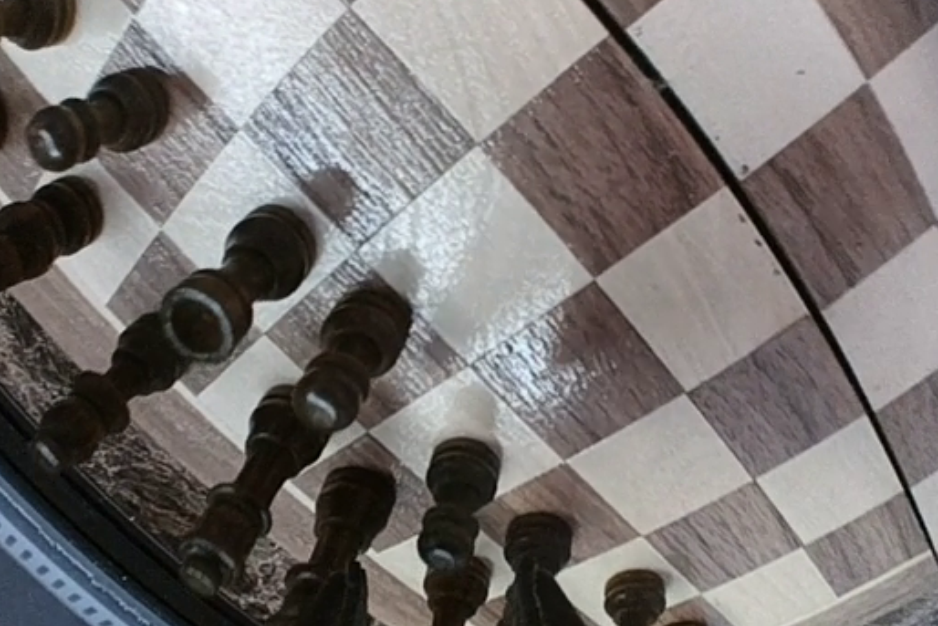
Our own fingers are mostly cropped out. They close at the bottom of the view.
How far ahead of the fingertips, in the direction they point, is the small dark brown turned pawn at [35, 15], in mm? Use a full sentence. Along where the gripper points, the separation between its tips and the small dark brown turned pawn at [35, 15] is 42 millimetres.
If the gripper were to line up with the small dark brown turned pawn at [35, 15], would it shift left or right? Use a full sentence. The side of the gripper that the small dark brown turned pawn at [35, 15] is on is the left.
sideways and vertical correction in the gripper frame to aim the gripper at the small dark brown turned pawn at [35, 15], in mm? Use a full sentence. To center the small dark brown turned pawn at [35, 15] on the tool axis, the gripper moves 75 millimetres left and 92 millimetres up.
